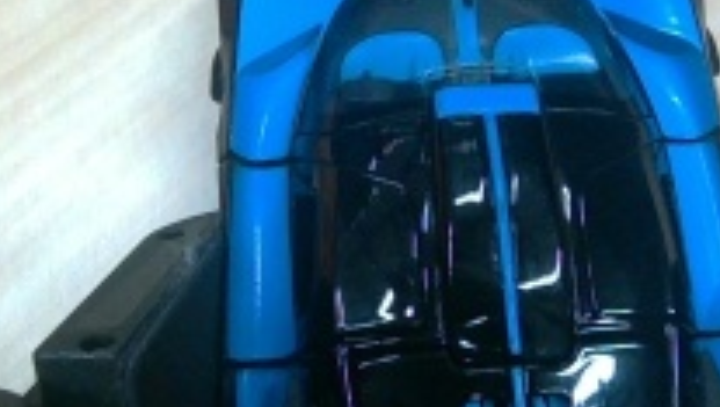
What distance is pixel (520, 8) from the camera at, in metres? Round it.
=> 0.09
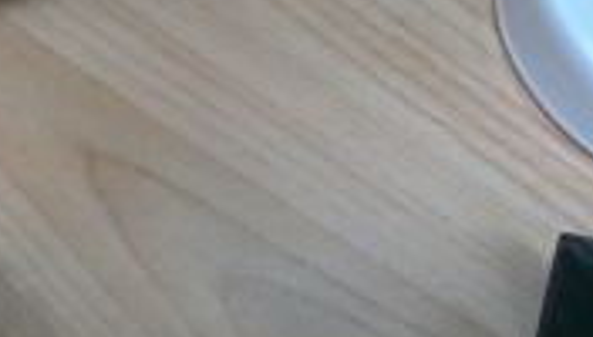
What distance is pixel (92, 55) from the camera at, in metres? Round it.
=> 0.13
